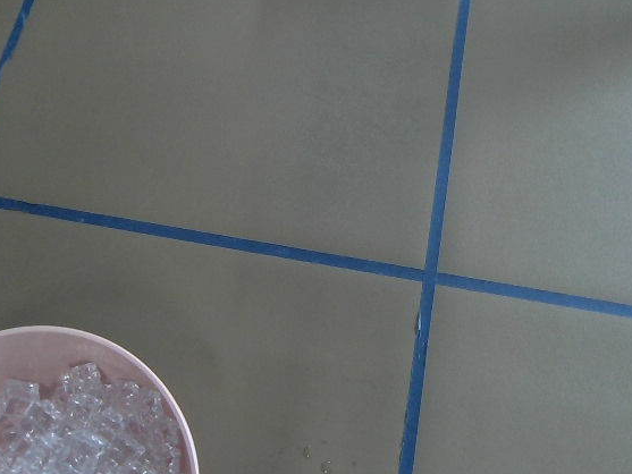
From the camera's point of view, is the spot at pixel (277, 187) or the spot at pixel (30, 404) farther away? Use a full sentence.
Of the spot at pixel (30, 404) and the spot at pixel (277, 187), the one farther from the camera is the spot at pixel (277, 187).
From where the camera is, is the spot at pixel (251, 244) the more distant one compared to the spot at pixel (72, 374)? True or false?
true
Give me the direct distance from the spot at pixel (559, 255) to the spot at pixel (277, 187). I need it in m. Use a full sentence.
The 3D distance between the spot at pixel (559, 255) and the spot at pixel (277, 187) comes to 0.241 m.
Give me the depth of the spot at pixel (34, 291). I need it in m. Use a full sentence.
The distance between the camera and the spot at pixel (34, 291) comes out to 0.418 m.
Estimate how far from the lens the spot at pixel (559, 255) is. I need it in m. Use a full sentence.
The depth of the spot at pixel (559, 255) is 0.432 m.
How far back from the lens is the spot at pixel (402, 406)? I need it in m. Use a full sentence.
From the viewpoint of this photo, the spot at pixel (402, 406) is 0.397 m away.
